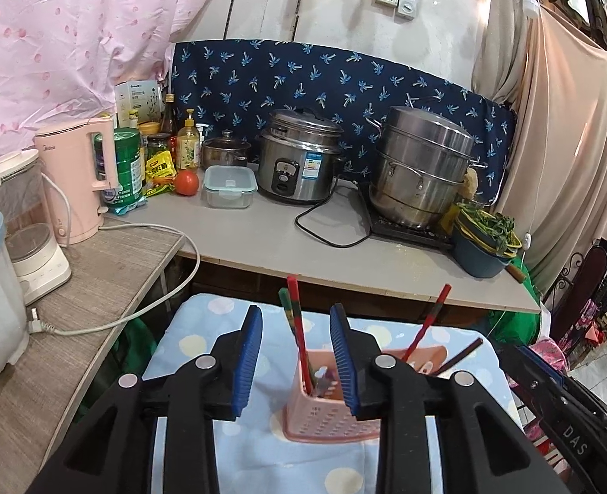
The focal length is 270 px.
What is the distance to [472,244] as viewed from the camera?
2.080 feet

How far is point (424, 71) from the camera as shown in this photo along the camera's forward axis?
854mm

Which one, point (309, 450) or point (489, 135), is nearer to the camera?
point (309, 450)

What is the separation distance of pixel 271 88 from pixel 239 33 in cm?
32.0

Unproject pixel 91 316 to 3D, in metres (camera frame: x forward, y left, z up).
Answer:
(0.295, 0.316, -0.107)

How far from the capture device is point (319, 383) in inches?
11.32

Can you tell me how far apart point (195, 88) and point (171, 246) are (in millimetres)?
759

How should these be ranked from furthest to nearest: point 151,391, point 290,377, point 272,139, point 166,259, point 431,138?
point 272,139, point 431,138, point 166,259, point 290,377, point 151,391

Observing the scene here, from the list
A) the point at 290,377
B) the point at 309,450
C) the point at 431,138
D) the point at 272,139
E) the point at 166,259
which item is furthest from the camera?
the point at 272,139

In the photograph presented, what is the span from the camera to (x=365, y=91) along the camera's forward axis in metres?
0.83

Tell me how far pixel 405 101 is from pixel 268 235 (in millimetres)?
727

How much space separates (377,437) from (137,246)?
535 millimetres

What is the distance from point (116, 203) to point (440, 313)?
39.23 inches

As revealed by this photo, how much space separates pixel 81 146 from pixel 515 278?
4.164 feet

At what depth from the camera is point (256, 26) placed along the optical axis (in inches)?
31.09

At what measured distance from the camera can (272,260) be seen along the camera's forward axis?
0.56 meters

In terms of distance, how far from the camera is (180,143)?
2.542 feet

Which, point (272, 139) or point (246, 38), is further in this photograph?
point (246, 38)

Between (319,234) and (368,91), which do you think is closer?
(319,234)

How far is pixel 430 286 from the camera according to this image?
59.1 cm

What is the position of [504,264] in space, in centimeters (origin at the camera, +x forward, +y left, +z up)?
(60.2, -57.9, -5.4)

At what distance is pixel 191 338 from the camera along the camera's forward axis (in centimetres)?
39.9

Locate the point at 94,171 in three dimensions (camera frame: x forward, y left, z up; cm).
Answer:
(41.3, 43.7, 15.7)
